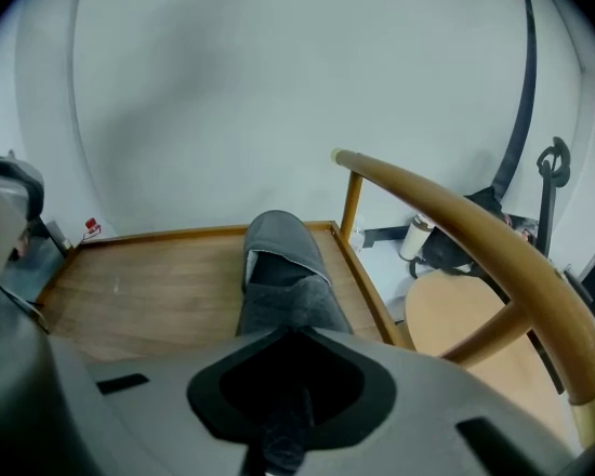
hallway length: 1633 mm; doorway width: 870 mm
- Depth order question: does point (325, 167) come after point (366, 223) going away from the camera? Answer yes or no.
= no
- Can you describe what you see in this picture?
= A gray slipper is on a wood-patterned surface in front of a white wall, with a curved wooden rail and some other items off to the right.
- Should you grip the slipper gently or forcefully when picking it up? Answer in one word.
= Gently
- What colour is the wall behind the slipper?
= The wall is white.
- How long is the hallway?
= The hallway is 1633 mm long.
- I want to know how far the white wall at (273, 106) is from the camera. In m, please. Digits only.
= 0.31
